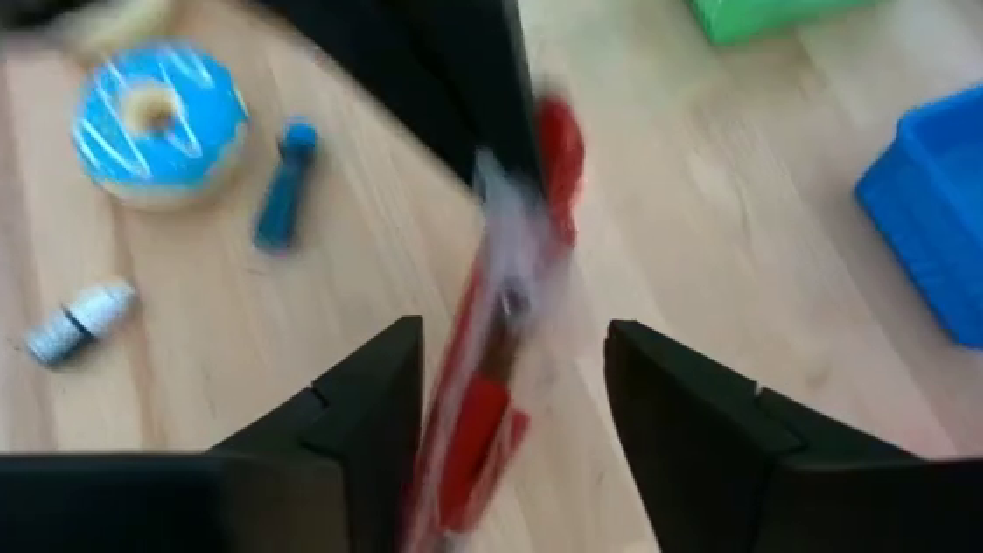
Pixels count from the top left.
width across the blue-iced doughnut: 3.1 inches.
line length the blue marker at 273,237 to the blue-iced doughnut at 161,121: 3.2 inches.
